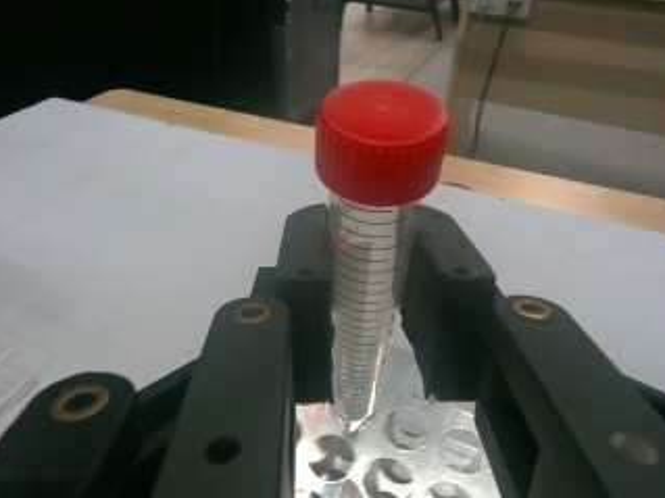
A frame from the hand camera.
The red cap located at (380, 121) width?

1.8cm

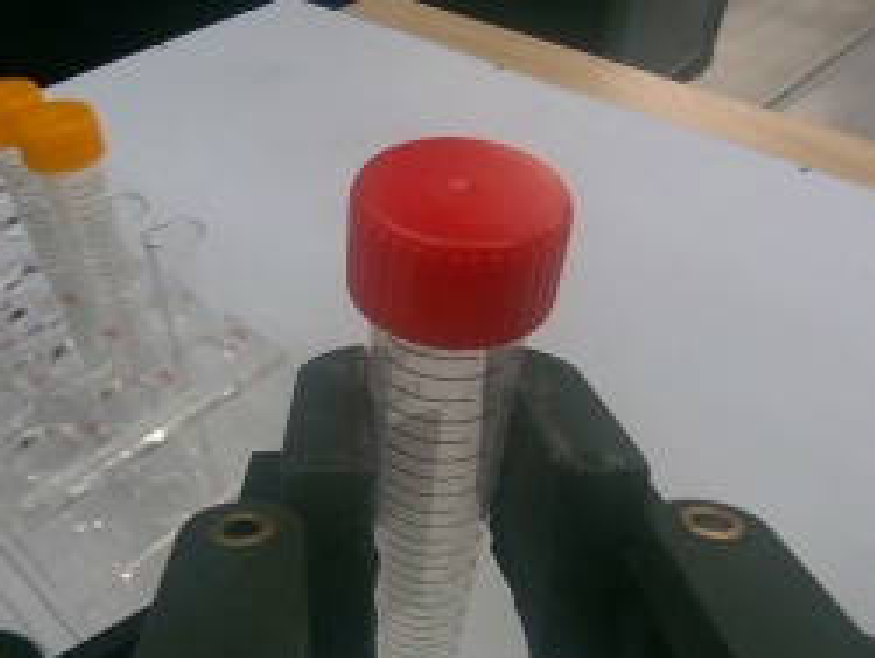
The orange cap located at (61, 138) width?

2.0cm

